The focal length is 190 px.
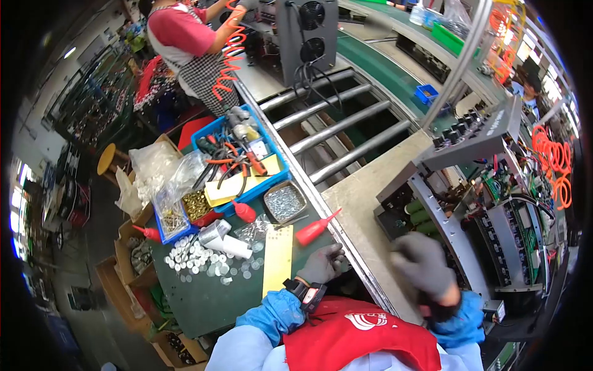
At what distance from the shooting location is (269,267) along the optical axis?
1.800 feet

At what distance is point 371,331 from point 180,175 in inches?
26.71

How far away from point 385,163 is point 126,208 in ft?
3.345

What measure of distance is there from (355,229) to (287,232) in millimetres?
224

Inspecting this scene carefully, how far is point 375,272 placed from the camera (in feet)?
1.756

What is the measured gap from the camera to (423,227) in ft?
1.347

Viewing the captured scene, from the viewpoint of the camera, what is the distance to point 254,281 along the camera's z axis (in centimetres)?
52.8

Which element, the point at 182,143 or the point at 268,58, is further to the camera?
the point at 182,143

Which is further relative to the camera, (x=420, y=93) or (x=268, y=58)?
(x=268, y=58)

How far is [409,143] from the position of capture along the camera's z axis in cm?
71.7

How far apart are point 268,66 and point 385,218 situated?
976 mm

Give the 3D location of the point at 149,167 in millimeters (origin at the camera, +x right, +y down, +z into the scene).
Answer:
(-546, -51, 538)

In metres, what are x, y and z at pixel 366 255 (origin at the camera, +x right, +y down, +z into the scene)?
(0.223, 0.241, 0.558)

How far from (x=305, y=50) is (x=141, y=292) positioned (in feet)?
5.004

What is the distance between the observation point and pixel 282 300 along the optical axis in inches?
13.57

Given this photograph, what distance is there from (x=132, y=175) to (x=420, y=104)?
1499 mm

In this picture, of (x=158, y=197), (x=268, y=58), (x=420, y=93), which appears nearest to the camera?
(x=158, y=197)

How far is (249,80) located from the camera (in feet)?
3.081

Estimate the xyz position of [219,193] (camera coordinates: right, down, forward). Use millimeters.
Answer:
(-242, 37, 548)

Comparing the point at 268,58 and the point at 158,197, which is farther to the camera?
the point at 268,58

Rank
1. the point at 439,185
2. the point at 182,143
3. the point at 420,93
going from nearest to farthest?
the point at 439,185, the point at 420,93, the point at 182,143

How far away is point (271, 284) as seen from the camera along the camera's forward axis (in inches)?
20.52

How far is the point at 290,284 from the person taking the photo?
39.2 cm
